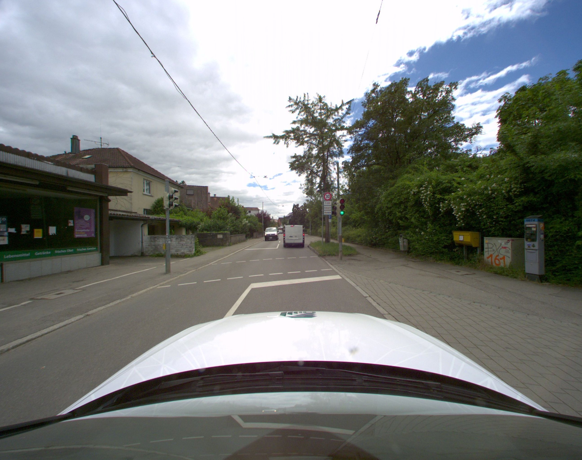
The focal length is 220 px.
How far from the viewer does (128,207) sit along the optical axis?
65.0 feet

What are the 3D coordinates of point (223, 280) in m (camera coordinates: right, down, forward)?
(-2.25, 1.60, 6.82)

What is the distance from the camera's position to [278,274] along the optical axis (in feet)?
25.0

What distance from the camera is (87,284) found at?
6.37 metres

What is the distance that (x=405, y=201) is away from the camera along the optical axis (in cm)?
1117

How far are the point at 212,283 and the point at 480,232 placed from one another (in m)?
9.97

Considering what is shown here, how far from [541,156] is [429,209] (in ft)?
13.1

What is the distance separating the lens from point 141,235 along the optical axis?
13.2m

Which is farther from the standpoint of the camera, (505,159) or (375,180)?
(375,180)

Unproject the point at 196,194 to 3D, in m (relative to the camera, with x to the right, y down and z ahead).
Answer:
(-18.57, -6.37, 41.05)

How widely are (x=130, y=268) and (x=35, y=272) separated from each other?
259 centimetres

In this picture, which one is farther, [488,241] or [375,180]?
[375,180]

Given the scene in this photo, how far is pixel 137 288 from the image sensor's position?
6012 millimetres

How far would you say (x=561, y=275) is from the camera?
20.2 feet

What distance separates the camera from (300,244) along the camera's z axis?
18.3 metres

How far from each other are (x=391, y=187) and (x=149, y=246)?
574 inches

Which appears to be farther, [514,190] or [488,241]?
[488,241]

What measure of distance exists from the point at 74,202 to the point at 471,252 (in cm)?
1738

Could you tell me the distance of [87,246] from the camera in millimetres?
9657

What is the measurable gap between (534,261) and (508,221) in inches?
75.6

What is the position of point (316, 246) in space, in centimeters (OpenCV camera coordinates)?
(164, 131, 1646)

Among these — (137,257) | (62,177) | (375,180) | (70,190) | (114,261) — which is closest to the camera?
(62,177)

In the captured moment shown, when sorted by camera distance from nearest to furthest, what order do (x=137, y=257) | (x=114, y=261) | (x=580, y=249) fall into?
1. (x=580, y=249)
2. (x=114, y=261)
3. (x=137, y=257)
